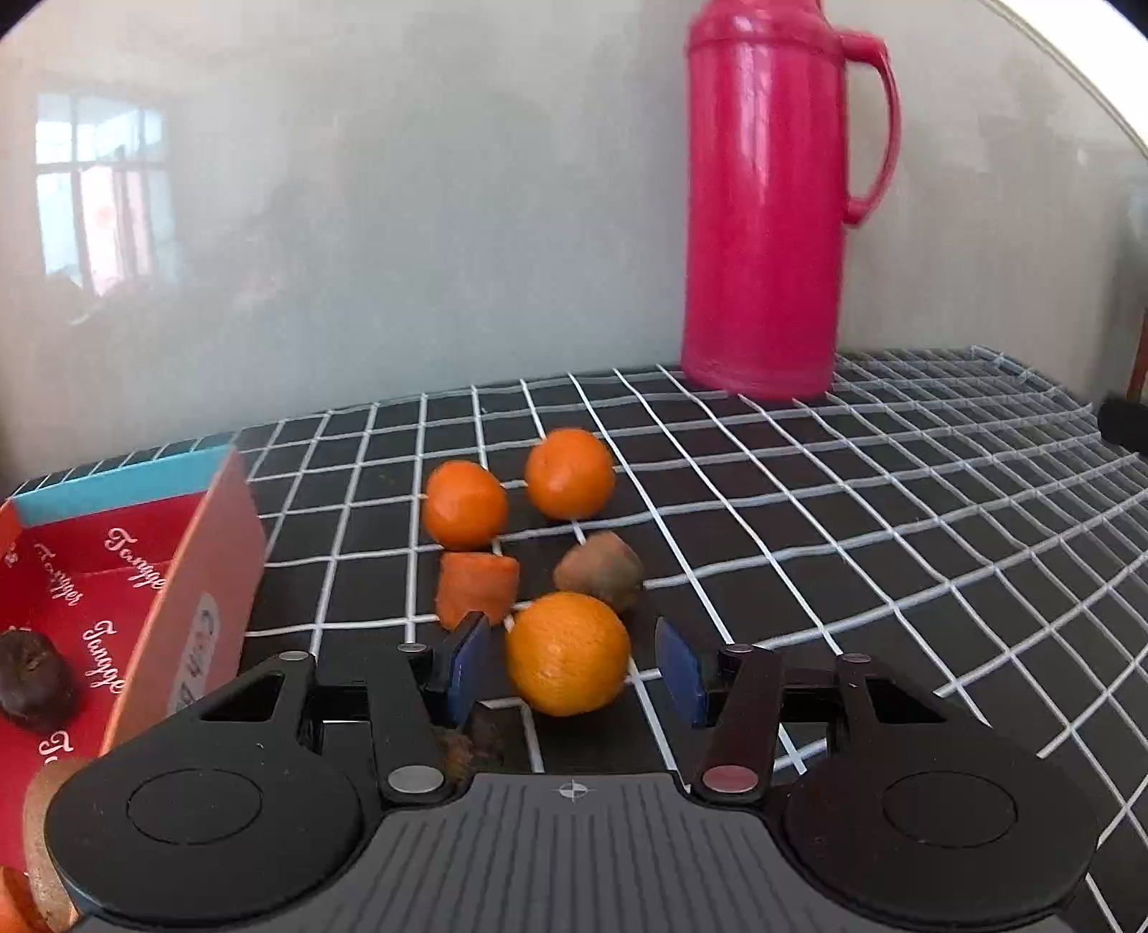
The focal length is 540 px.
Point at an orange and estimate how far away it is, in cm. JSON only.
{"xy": [567, 646], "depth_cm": 14.6}
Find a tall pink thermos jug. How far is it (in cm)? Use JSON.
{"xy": [771, 205], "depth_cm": 32.2}
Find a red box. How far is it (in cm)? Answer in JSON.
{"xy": [137, 568], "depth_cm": 21.6}
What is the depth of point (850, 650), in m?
0.180
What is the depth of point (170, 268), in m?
0.326
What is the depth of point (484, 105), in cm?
33.5
